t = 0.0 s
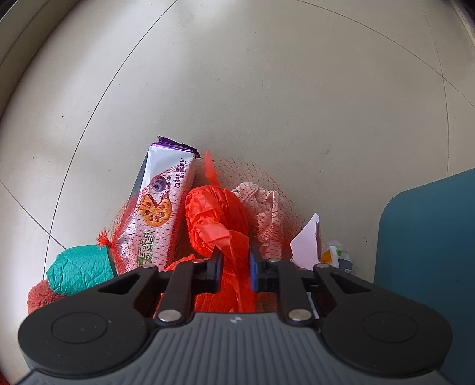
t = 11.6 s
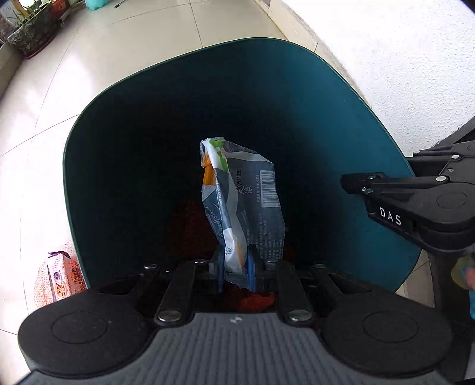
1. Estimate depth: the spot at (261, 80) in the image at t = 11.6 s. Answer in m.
0.211 m
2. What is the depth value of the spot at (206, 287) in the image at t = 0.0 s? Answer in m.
0.098 m
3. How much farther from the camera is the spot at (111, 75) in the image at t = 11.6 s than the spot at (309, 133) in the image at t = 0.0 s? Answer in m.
0.261 m
